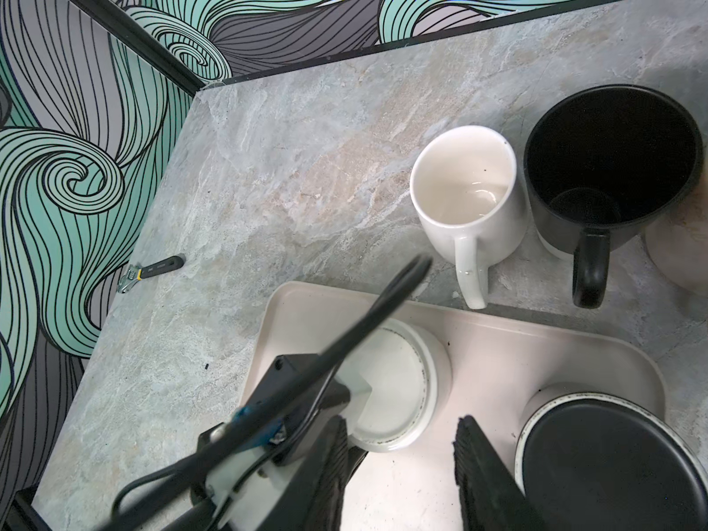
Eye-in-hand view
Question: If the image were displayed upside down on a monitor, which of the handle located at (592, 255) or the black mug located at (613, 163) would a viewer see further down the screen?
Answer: the black mug

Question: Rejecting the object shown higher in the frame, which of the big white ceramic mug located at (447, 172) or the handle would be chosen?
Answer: the handle

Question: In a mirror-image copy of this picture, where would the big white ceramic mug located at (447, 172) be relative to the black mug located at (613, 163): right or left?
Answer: right

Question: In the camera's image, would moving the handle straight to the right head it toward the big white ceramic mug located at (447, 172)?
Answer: no

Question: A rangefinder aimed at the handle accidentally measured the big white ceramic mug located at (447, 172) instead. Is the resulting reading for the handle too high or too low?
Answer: too high

